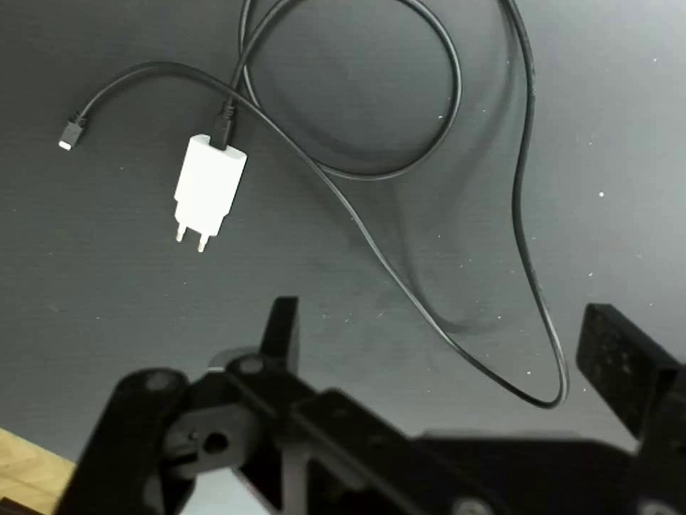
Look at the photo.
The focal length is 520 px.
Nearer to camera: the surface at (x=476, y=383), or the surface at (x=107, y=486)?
the surface at (x=107, y=486)
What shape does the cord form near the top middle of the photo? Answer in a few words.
A rounded loop
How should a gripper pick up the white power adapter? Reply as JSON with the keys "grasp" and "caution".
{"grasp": "close the jaws on the two long sides of its body", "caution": "avoid bending the prongs or tugging the attached cord"}
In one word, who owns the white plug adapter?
Unknown
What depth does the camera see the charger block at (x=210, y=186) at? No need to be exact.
39 cm
